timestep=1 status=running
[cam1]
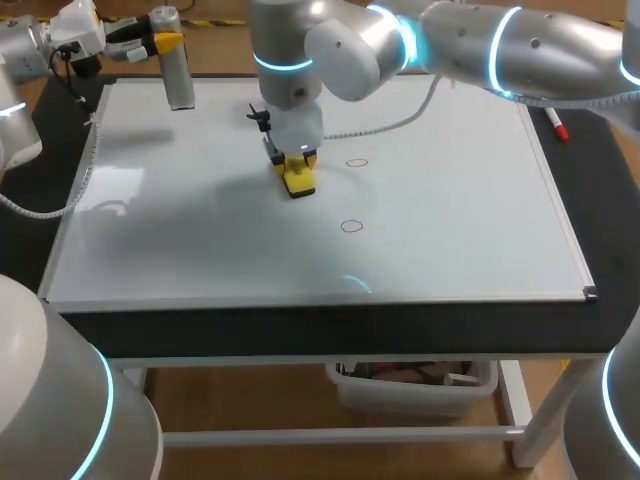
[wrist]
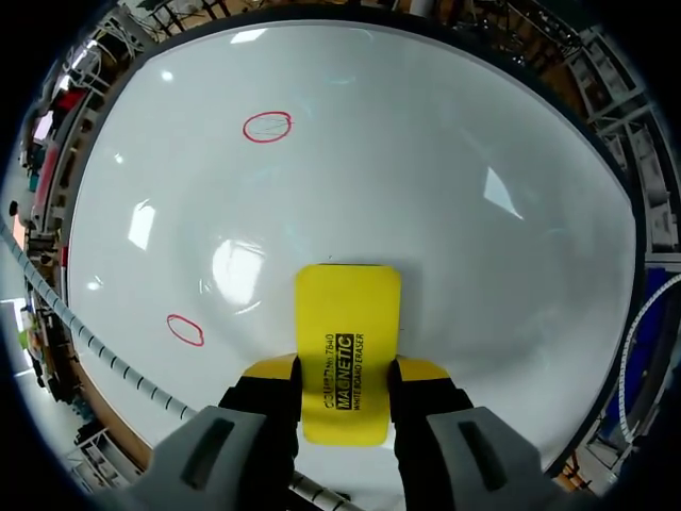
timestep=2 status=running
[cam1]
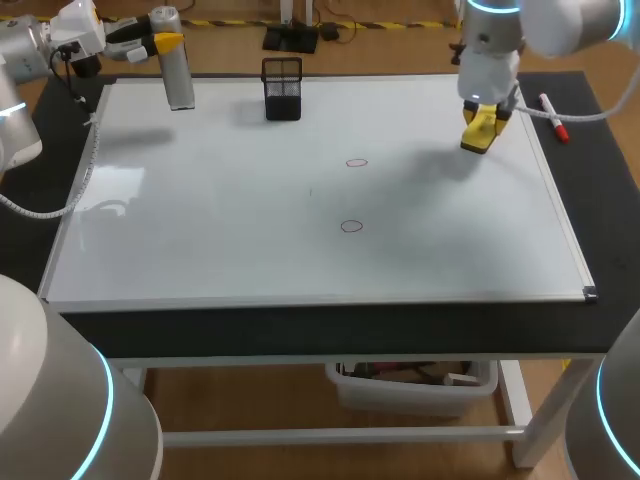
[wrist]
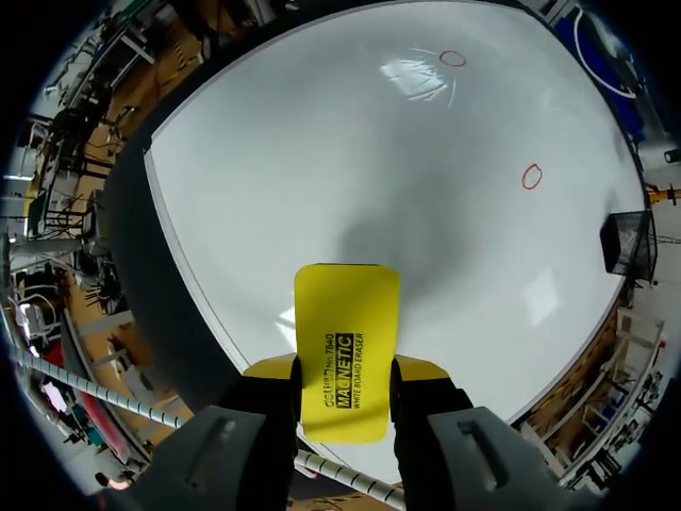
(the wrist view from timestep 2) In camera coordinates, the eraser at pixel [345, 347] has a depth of 95 mm.
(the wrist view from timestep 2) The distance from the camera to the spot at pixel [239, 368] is 192 mm.
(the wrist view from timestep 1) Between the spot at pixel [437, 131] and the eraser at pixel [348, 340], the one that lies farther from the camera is the spot at pixel [437, 131].
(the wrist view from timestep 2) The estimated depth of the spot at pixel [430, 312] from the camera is 176 mm.
